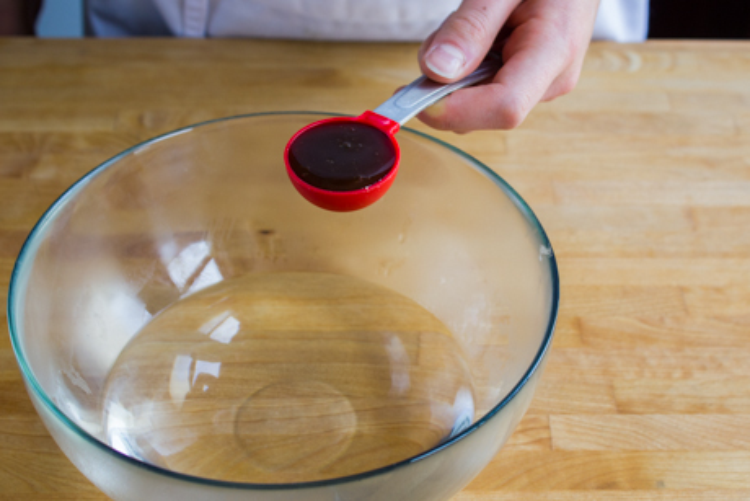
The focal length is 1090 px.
the red measuring spoon seen at x=362, y=146 distance from viewpoint	45 cm
